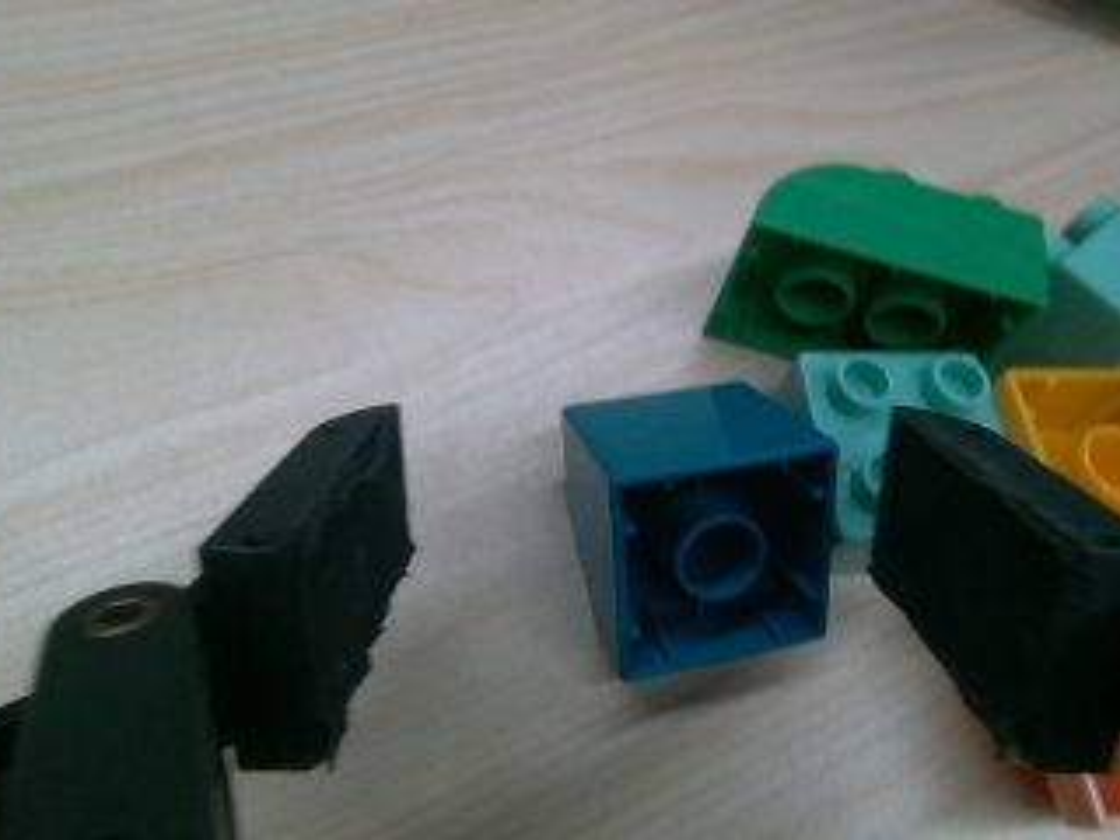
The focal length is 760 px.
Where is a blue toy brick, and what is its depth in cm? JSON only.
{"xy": [698, 463], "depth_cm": 9.7}
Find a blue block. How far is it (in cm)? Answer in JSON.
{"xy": [841, 390], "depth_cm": 11.4}
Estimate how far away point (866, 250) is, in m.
0.117
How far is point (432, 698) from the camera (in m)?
0.110
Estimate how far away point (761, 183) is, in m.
0.166
